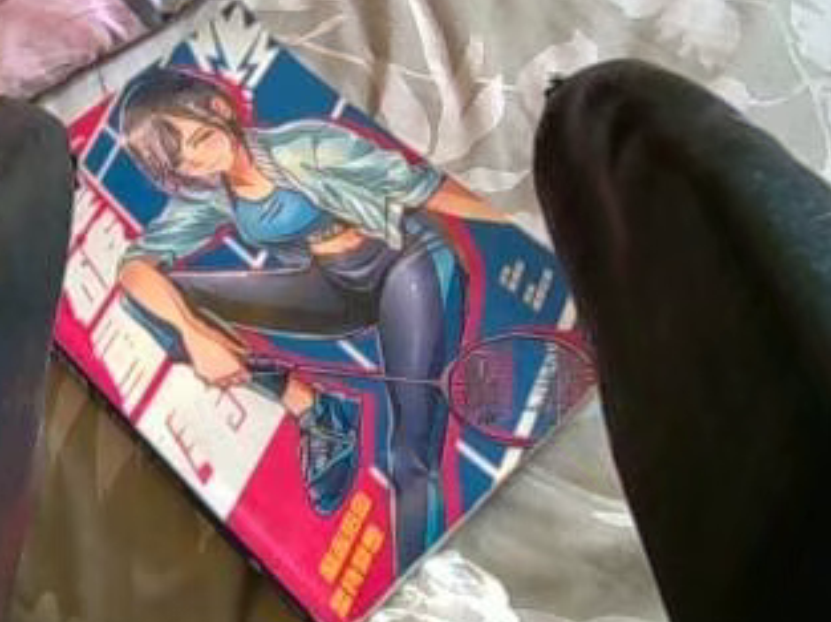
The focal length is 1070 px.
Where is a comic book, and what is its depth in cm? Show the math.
Location: (314, 341)
Edge pixels: (155, 454), (419, 156)
Span in the image = √((419 − 155)² + (454 − 156)²) = 398 px
Real span ≈ 15.0 cm
Depth = focal length × real span / span in the image = 1070 × 15.0 / 398 = 40.3 cm
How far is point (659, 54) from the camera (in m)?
0.45
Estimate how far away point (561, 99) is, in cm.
9.7
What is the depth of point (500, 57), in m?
0.45
